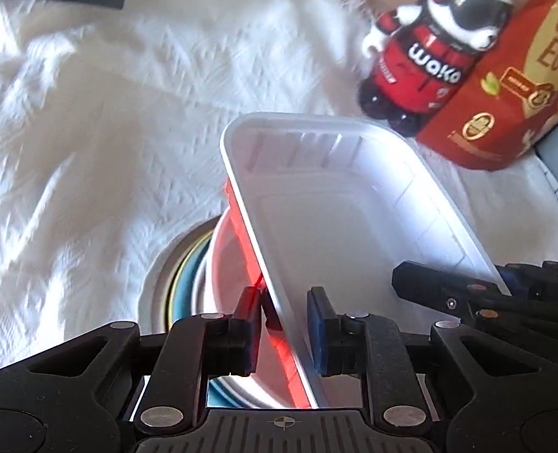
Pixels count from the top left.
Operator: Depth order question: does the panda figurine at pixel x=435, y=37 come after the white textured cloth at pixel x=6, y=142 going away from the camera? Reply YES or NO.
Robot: YES.
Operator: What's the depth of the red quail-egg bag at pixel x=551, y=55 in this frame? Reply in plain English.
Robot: Its depth is about 341 mm.
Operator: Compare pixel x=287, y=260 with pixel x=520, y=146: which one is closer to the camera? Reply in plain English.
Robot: Pixel x=287, y=260 is closer.
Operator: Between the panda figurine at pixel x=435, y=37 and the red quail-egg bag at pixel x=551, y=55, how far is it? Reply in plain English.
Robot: They're about 133 mm apart.
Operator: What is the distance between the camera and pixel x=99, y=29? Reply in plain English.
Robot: The depth is 331 mm.
